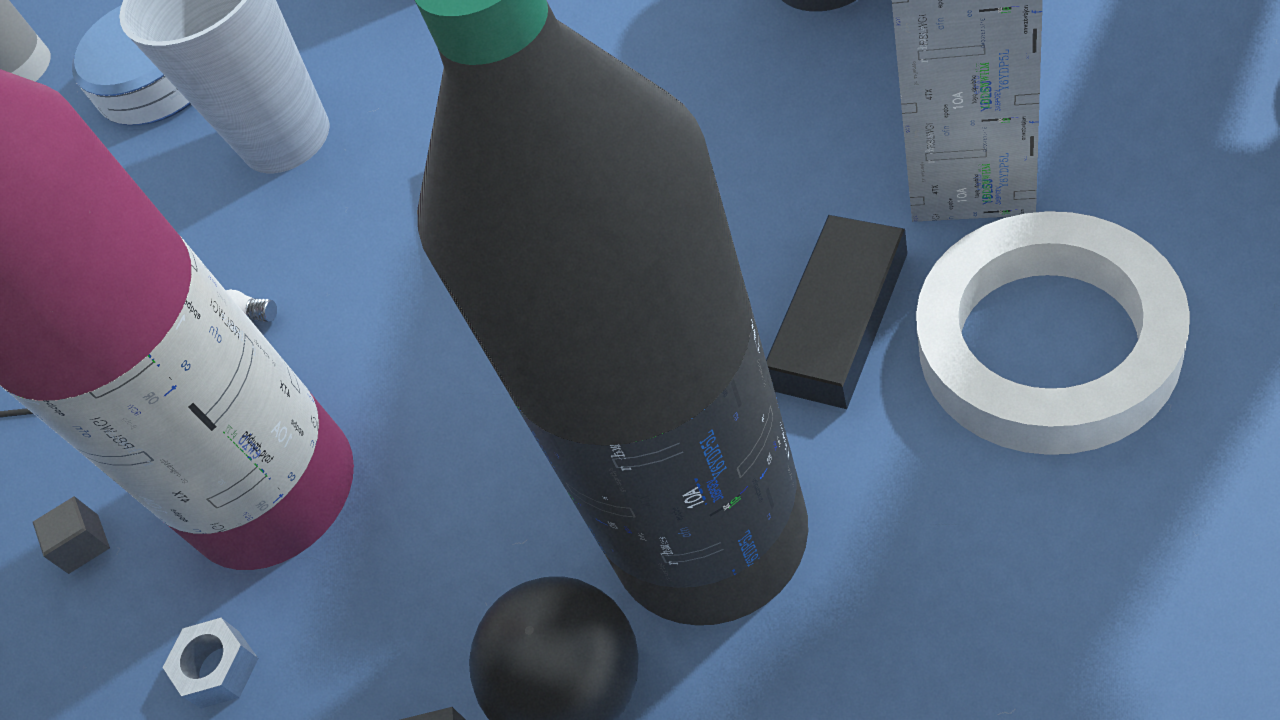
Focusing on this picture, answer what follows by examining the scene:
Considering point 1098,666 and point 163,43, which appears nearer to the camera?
point 1098,666

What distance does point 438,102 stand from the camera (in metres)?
0.35

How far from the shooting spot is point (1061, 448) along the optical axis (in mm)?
543

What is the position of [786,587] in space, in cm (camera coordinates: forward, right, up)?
(54.3, 6.1, -9.5)

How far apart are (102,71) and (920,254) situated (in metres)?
0.51

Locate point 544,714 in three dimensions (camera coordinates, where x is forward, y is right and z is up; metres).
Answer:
(0.482, -0.035, -0.132)

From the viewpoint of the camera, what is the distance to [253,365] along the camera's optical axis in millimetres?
541

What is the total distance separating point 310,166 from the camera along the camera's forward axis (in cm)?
75.2

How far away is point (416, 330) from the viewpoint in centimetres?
66.6

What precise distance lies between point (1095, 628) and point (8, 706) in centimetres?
48.1

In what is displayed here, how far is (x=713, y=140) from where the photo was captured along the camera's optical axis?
69.1cm

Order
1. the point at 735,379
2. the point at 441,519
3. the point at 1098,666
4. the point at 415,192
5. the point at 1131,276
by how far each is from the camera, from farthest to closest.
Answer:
the point at 415,192, the point at 441,519, the point at 1131,276, the point at 1098,666, the point at 735,379

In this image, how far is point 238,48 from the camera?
26.54 inches

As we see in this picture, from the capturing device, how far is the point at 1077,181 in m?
0.62

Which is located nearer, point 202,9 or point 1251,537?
point 1251,537

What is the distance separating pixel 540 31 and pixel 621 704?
278 mm
